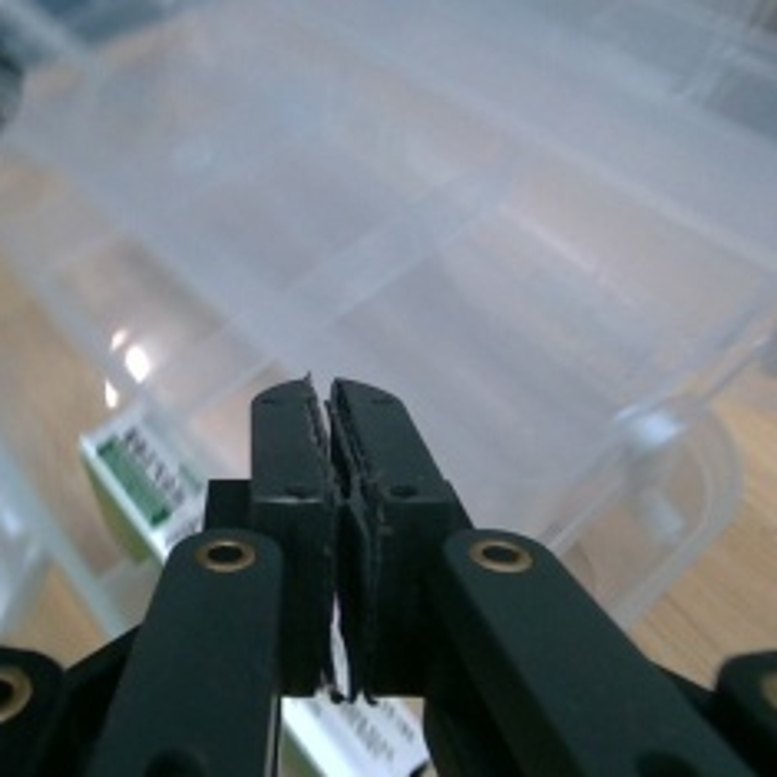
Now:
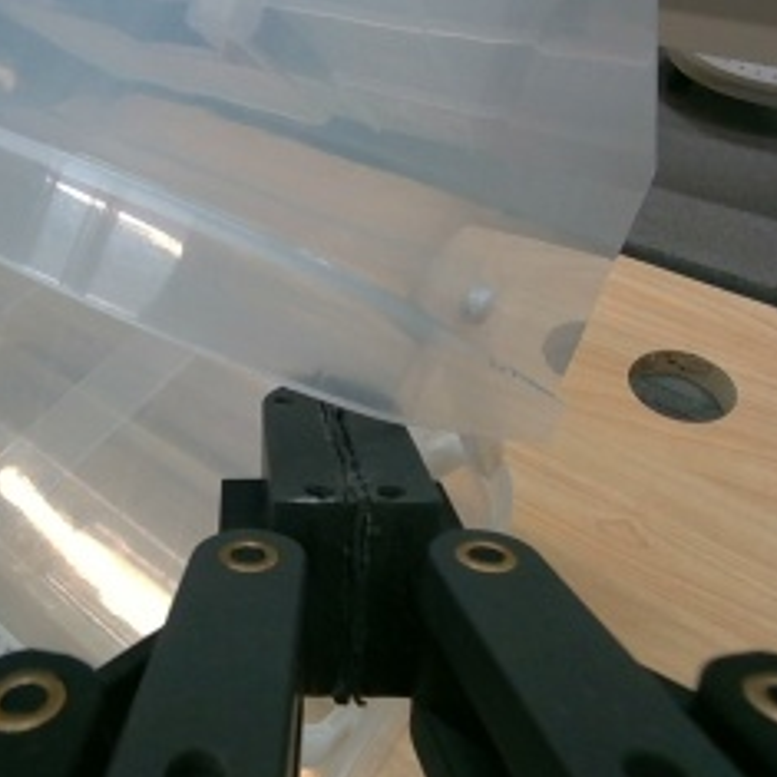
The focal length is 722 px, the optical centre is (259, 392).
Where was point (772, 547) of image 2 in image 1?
out of view
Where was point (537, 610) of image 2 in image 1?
on the gripper
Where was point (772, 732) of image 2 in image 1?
on the gripper
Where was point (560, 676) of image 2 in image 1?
on the gripper
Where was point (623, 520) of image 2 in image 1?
out of view
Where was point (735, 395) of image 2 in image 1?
out of view
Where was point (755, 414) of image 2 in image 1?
out of view
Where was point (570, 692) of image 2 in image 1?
on the gripper
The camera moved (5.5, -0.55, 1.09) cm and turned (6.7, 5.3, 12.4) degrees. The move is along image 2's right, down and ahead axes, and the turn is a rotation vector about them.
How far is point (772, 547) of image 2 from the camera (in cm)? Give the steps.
Match in image 1: out of view, so can't triangulate
Depth: about 30.1 cm
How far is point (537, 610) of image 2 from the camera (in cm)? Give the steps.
Match in image 1: it moves with the camera, so can't triangulate
Depth: about 6.4 cm
